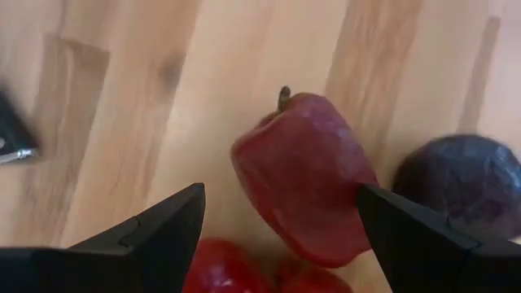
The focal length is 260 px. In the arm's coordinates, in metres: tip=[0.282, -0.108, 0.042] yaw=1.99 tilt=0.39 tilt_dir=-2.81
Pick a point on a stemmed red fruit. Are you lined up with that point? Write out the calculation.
Stemmed red fruit: pixel (303, 191)
Going straight down, the gripper lands at: (286, 194)
Error right in the picture ~ 0.007 m
Error up in the picture ~ 0.001 m
Picture right, in the arm's axes = (cos(yaw), sin(yaw)) = (cos(1.99), sin(1.99)) = (-0.407, 0.913)
Picture up, in the arm's axes = (-sin(yaw), cos(yaw)) = (-0.913, -0.407)
Move = error right * picture right + error up * picture up = 0.007 * (-0.407, 0.913) + 0.001 * (-0.913, -0.407) = (-0.004, 0.006) m
Target = tip + move = (0.282, -0.108) + (-0.004, 0.006) = (0.278, -0.102) m
Distance to move = sqrt((-0.004)**2 + 0.006**2) = 0.007 m
Lined up (within 0.02 m)? 0.007 < 0.02, so yes
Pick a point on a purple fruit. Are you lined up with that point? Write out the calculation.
Purple fruit: pixel (464, 183)
Going straight down, the gripper lands at: (286, 194)
Error right in the picture ~ 0.083 m
Error up in the picture ~ 0.002 m
Picture right, in the arm's axes = (cos(yaw), sin(yaw)) = (cos(1.99), sin(1.99)) = (-0.407, 0.913)
Picture up, in the arm's axes = (-sin(yaw), cos(yaw)) = (-0.913, -0.407)
Move = error right * picture right + error up * picture up = 0.083 * (-0.407, 0.913) + 0.002 * (-0.913, -0.407) = (-0.036, 0.075) m
Target = tip + move = (0.282, -0.108) + (-0.036, 0.075) = (0.246, -0.033) m
Distance to move = sqrt((-0.036)**2 + 0.075**2) = 0.083 m
Lined up (within 0.02 m)? 0.083 >= 0.02, so no
